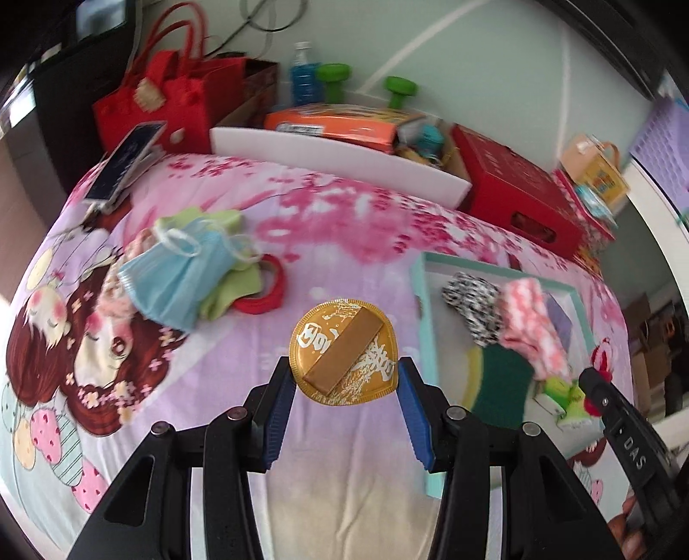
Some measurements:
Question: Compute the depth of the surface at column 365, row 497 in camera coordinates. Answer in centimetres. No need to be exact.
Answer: 16 cm

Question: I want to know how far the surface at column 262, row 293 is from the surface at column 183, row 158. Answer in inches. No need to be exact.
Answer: 11 in

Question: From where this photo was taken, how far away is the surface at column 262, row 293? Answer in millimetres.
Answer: 228 mm

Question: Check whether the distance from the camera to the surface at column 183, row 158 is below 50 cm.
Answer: yes

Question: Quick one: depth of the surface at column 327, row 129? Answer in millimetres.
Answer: 339 mm

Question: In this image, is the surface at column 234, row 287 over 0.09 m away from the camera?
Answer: yes

